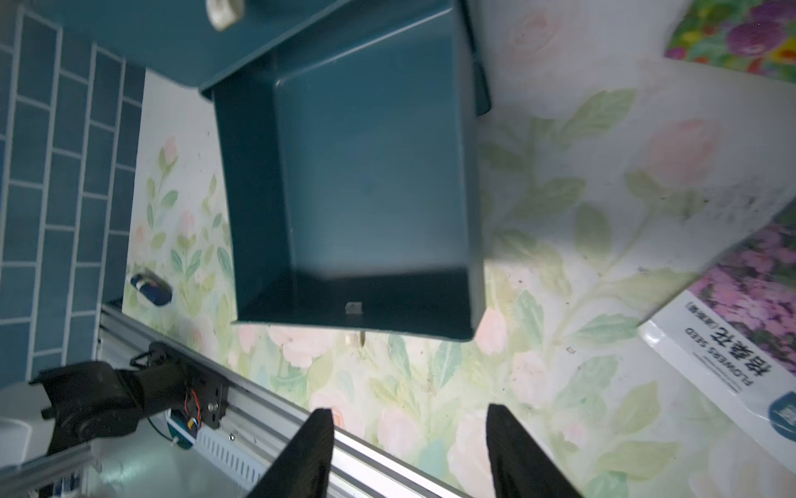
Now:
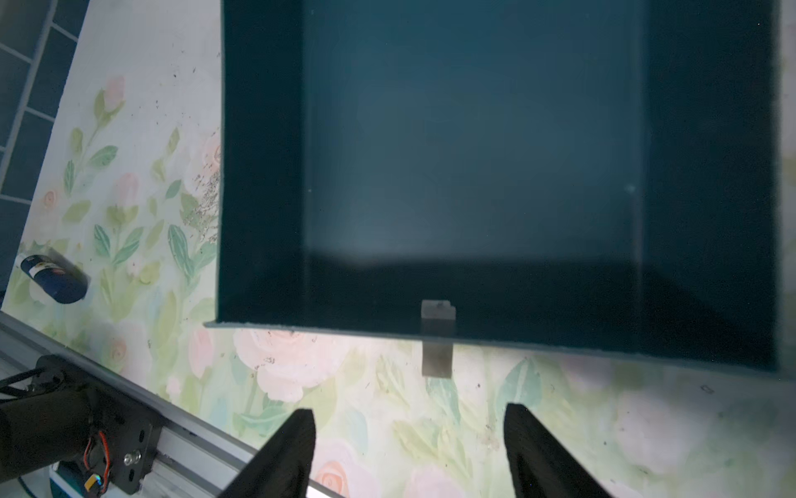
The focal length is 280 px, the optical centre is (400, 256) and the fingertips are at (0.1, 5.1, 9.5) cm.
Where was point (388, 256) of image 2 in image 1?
[342, 270]
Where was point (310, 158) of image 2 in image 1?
[289, 212]
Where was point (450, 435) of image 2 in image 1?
[404, 386]
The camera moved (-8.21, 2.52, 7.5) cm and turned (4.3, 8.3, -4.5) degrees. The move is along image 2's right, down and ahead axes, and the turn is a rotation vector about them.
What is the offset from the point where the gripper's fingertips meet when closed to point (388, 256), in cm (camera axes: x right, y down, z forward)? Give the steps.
Match in image 1: (342, 270)
Lens distortion: small
Corrected for the turn = (342, 270) rotated by (-4.3, -8.3, 4.5) degrees = (296, 286)
Shift in x = 296 - 388 = -92 px
Pixels from centre = 296 - 400 = -104 px
Depth = (focal length * move right - pixels from centre * move ahead) / shift = (280 * (-8.21) - (-104) * 7.5) / (-92) = (-2298.8 - (-780)) / (-92) = -1518.8 / (-92) = 16.5 cm
Right of the camera = (x - centre x) * depth / focal length = (388 - 400) * 16.5 / 280 = -0.7 cm
Down from the camera = (y - centre y) * depth / focal length = (256 - 256) * 16.5 / 280 = 0.0 cm
Offset = (right, down, depth) - fingertips = (-0.7, 0.0, 16.5) - (0.1, 5.1, 9.5) = (-0.8, -5.1, 7.0) cm
Between the fingers? no
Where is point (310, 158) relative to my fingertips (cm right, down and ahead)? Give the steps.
Match in image 1: (289, 212)
Lens distortion: small
Corrected for the turn = (289, 212) rotated by (-4.3, -8.3, 4.5) degrees = (244, 220)
Shift in x = 244 - 310 = -66 px
Pixels from centre = 244 - 400 = -156 px
Depth = (focal length * move right - pixels from centre * move ahead) / shift = (280 * (-8.21) - (-156) * 7.5) / (-66) = (-2298.8 - (-1170)) / (-66) = -1128.8 / (-66) = 17.1 cm
Right of the camera ≈ -5.5 cm
Down from the camera ≈ -5.6 cm
Offset = (right, down, depth) - fingertips = (-5.5, -5.6, 17.1) - (0.1, 5.1, 9.5) = (-5.6, -10.7, 7.6) cm
Between the fingers? no
